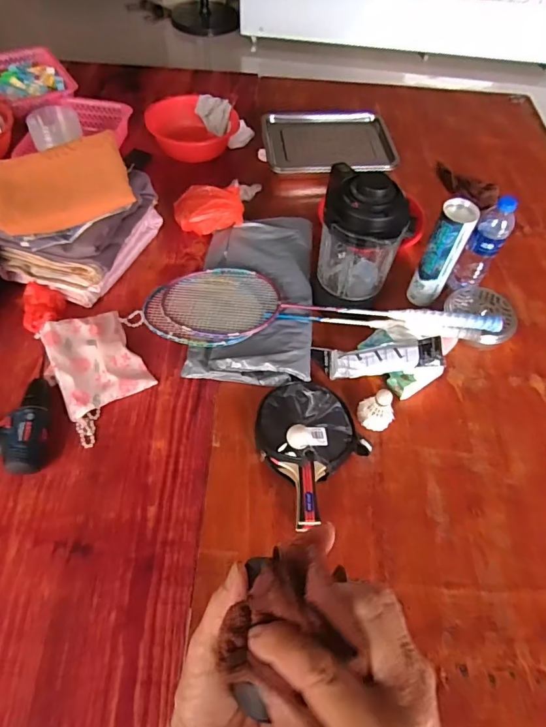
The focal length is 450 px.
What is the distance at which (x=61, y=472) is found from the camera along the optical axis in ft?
2.47

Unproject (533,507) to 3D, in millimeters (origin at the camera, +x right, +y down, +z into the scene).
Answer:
(432, 239, 755)

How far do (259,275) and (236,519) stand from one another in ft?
1.61

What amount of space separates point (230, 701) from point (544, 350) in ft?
2.96

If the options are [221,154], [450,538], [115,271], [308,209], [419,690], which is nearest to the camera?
[419,690]

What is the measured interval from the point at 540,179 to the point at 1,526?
4.738 ft

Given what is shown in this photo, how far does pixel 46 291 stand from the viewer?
3.045 ft

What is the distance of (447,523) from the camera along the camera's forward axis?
2.371ft

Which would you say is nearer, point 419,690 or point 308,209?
point 419,690

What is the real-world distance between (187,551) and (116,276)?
1.884 feet

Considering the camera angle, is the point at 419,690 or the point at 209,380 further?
the point at 209,380

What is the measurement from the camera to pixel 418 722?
0.20 meters

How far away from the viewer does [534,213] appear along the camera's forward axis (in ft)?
3.78

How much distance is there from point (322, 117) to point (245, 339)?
813 millimetres

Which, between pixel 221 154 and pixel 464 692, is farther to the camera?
pixel 221 154

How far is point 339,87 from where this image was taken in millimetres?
1472

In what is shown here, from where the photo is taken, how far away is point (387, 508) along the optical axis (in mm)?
735

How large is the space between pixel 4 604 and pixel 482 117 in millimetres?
1656

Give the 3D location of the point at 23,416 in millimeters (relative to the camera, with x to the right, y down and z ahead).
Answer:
(-414, 87, 757)

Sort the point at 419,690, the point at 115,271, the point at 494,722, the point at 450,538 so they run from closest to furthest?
the point at 419,690
the point at 494,722
the point at 450,538
the point at 115,271

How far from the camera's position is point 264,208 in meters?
1.15

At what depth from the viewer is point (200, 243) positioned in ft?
3.50

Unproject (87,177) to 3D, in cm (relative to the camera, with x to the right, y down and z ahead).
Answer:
(-35.6, -35.9, 87.5)
